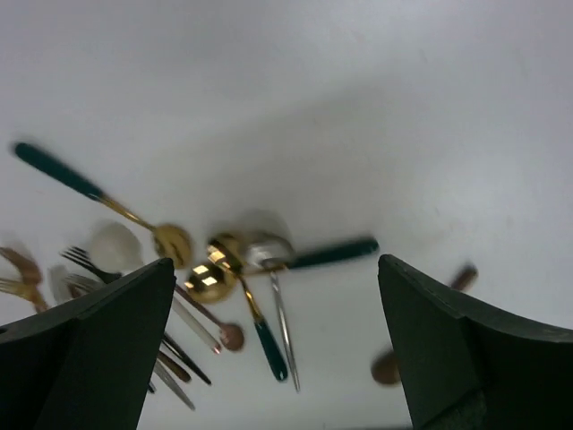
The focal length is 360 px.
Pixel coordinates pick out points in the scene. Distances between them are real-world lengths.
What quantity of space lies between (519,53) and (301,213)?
19.6cm

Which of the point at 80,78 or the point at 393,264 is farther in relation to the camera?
the point at 80,78

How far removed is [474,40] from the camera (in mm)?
240

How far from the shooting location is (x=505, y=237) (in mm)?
291

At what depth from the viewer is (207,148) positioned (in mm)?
296

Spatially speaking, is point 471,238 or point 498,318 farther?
point 471,238

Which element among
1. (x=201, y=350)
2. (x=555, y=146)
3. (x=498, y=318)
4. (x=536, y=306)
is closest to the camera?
(x=498, y=318)

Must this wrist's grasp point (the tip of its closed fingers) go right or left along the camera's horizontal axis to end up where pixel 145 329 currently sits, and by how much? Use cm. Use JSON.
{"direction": "left", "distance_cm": 4.2}

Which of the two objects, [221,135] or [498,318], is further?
[221,135]

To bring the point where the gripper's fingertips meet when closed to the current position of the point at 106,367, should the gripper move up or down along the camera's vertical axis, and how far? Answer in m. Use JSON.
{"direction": "down", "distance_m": 0.020}

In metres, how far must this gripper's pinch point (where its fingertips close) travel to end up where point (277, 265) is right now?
0.173

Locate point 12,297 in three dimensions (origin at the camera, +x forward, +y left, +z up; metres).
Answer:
(0.397, 0.313, -0.091)

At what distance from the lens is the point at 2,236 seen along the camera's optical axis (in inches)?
14.31

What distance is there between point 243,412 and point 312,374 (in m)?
0.110

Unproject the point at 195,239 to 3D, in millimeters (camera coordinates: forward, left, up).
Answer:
(333, 87, -21)

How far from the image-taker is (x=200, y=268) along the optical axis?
333mm

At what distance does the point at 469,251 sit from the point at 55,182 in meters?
0.379

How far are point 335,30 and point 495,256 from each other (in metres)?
0.225

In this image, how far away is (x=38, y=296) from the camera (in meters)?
0.389

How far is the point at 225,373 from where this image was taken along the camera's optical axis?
39.9 centimetres

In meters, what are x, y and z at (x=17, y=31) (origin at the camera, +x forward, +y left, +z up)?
(0.280, 0.216, 0.148)

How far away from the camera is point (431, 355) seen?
93 mm

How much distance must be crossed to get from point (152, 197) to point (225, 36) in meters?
0.152

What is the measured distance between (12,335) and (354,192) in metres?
0.252

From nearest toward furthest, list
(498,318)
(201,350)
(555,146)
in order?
(498,318) < (555,146) < (201,350)

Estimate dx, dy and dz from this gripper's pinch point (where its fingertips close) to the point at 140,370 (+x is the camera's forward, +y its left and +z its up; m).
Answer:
(-0.036, 0.042, -0.030)

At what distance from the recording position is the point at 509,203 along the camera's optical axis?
280 millimetres
